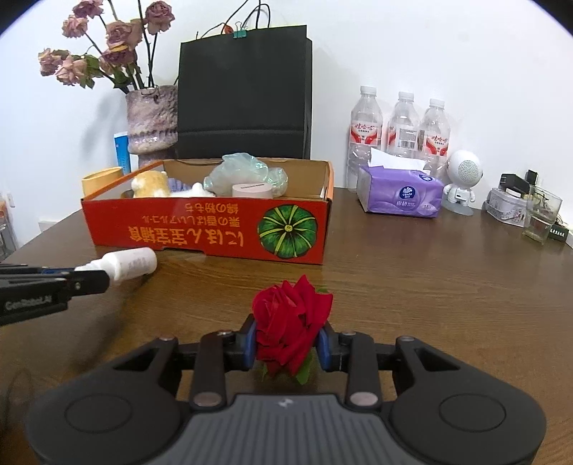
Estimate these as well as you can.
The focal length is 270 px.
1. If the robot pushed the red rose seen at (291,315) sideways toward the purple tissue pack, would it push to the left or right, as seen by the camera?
right
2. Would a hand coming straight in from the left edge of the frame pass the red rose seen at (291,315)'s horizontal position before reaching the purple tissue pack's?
yes
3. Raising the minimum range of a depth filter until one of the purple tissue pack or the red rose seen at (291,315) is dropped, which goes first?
the red rose
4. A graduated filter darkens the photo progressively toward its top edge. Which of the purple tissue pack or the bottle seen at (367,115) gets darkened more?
the bottle
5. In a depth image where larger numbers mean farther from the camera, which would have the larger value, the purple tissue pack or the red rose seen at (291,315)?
the purple tissue pack
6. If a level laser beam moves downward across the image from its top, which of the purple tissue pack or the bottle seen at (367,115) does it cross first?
the bottle
